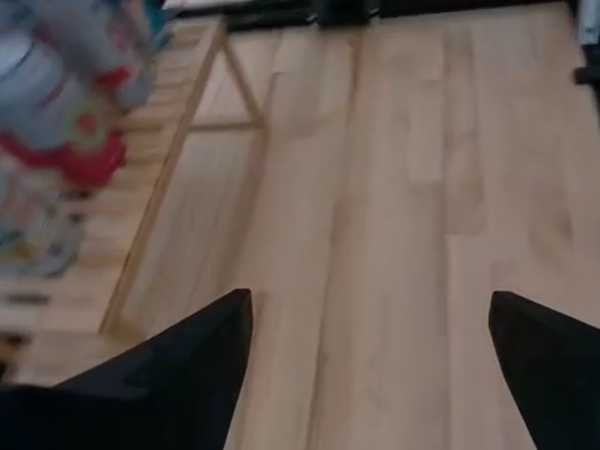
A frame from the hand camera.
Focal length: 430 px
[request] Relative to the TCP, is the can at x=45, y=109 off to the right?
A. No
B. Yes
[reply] A
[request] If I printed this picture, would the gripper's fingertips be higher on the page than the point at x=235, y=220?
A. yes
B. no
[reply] B
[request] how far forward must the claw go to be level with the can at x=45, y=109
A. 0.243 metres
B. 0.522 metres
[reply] A
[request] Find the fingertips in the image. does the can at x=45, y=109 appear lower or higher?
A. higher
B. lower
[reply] A
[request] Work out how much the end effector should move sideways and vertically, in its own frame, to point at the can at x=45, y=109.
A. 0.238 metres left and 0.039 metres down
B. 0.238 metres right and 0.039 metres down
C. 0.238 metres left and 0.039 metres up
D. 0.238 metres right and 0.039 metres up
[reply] C
